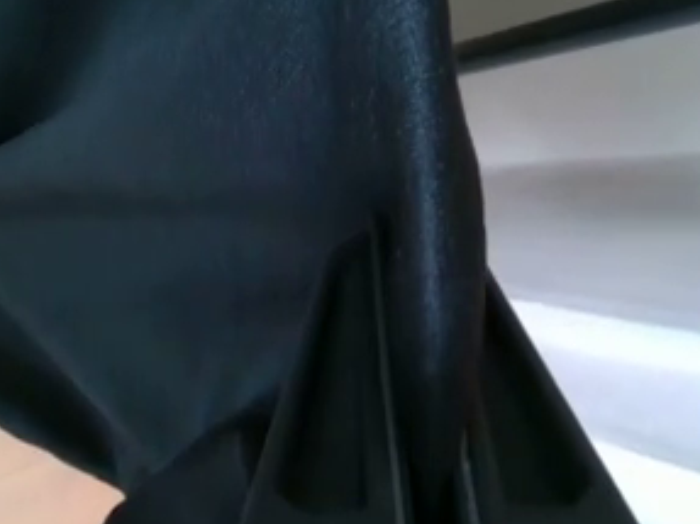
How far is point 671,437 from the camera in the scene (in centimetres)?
76.2

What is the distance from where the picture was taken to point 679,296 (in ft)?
2.231

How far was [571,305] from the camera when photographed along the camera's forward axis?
814mm

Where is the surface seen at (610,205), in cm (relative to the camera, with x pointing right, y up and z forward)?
(23.5, 5.0, 71.3)

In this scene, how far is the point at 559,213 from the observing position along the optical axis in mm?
774

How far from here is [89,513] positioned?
125.0 cm

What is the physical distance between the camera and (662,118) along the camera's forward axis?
2.042ft

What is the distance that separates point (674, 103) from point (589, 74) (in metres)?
0.091

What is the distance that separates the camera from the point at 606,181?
707mm

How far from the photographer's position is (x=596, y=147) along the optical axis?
0.698 m

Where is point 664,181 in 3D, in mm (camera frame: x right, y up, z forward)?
(258, 65, 649)

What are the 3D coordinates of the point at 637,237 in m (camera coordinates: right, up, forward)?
(0.254, 0.021, 0.697)

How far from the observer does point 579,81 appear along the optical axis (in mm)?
687
